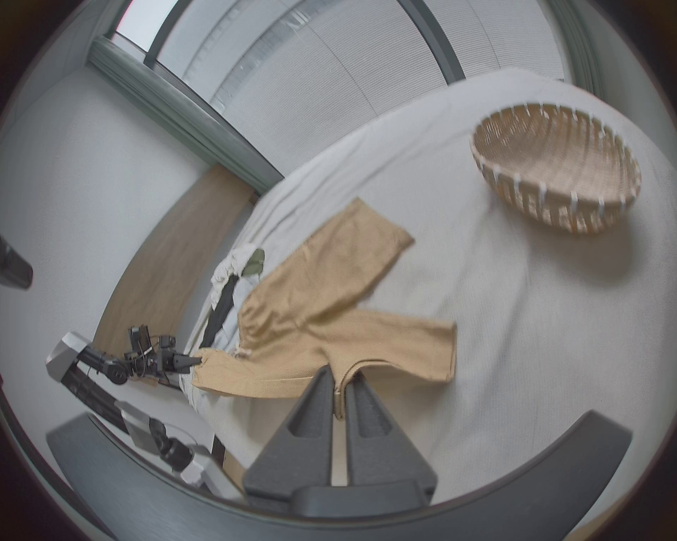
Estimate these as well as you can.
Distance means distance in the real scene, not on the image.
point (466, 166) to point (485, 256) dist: 22.0 cm
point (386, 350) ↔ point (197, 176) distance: 163.1 cm
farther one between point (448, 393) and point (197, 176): point (197, 176)
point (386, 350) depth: 19.2 cm
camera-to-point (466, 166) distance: 28.6 cm
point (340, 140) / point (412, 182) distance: 87.7 cm
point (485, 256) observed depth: 19.7 cm
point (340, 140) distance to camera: 97.5 cm
